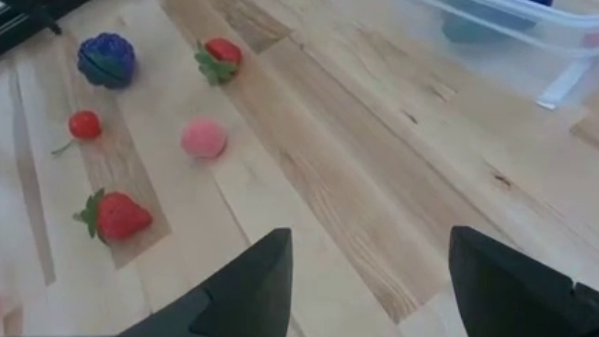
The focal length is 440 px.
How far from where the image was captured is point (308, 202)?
0.296 metres

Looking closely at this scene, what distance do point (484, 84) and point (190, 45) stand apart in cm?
28.4

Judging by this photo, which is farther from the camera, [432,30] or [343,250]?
[432,30]

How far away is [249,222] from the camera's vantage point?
0.303 m

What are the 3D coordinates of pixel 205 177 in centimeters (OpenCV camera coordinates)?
(-7.0, 0.7, 34.0)

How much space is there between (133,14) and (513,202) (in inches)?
18.10

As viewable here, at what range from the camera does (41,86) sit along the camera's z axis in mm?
495

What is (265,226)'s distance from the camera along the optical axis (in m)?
0.297

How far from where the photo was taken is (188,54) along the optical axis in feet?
1.444

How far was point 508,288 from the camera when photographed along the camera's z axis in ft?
0.245

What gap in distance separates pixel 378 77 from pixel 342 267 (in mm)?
153

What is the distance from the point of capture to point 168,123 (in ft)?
1.282

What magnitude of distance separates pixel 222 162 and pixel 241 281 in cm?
27.2

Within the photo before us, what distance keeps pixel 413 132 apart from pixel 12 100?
44.0cm

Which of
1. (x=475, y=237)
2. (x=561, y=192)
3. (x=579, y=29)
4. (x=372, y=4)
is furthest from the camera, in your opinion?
(x=372, y=4)

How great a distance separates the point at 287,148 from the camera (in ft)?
1.078

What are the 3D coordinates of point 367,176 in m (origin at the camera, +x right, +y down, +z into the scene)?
(0.045, 0.005, 0.292)

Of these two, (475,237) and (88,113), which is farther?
(88,113)

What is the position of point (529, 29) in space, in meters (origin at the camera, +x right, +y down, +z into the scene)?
(0.121, -0.073, 0.223)

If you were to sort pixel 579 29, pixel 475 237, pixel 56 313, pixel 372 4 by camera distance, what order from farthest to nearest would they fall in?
1. pixel 372 4
2. pixel 56 313
3. pixel 579 29
4. pixel 475 237

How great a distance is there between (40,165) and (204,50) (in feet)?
0.609

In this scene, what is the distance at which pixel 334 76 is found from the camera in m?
0.355
